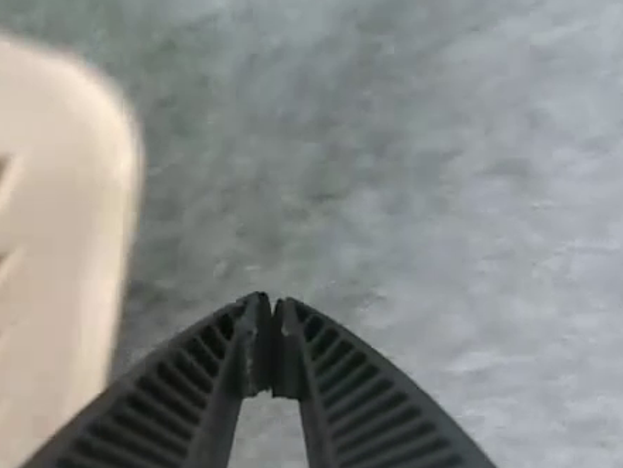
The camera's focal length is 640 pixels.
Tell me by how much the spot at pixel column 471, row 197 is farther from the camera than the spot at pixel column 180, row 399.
12.7 cm.
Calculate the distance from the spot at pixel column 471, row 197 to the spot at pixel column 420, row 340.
5.4 cm.
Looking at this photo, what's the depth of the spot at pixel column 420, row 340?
22.1 cm.
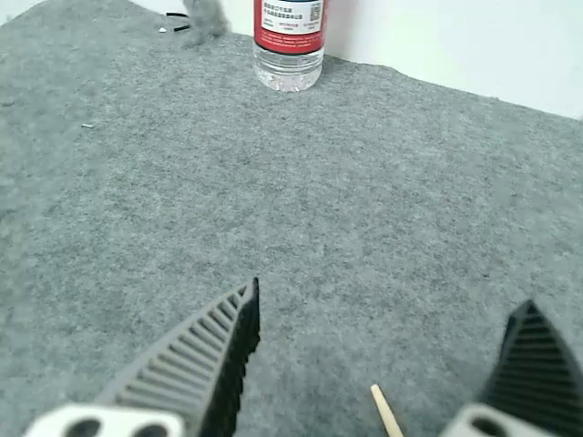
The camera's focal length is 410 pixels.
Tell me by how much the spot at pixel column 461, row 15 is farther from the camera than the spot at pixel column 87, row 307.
13.8 cm.
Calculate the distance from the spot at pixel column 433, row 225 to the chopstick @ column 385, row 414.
12.8 cm.
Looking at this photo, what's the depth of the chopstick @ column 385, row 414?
18.4 cm.
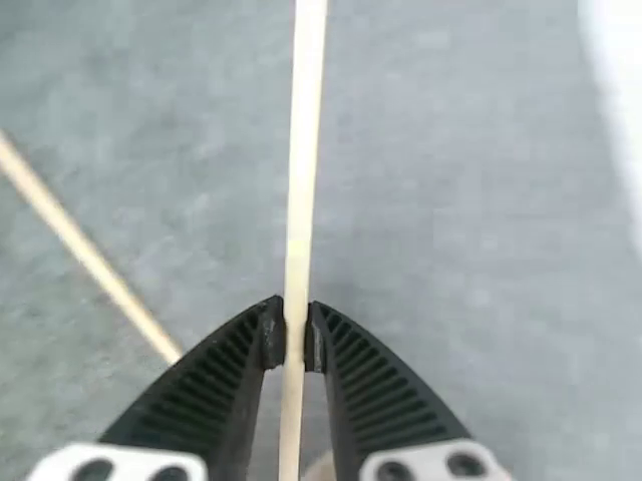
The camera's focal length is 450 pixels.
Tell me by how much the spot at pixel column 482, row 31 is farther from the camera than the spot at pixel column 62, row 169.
10.1 cm.
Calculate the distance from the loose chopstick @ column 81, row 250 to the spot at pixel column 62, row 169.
3.8 cm.
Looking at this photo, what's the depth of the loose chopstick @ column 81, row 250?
21.3 cm.
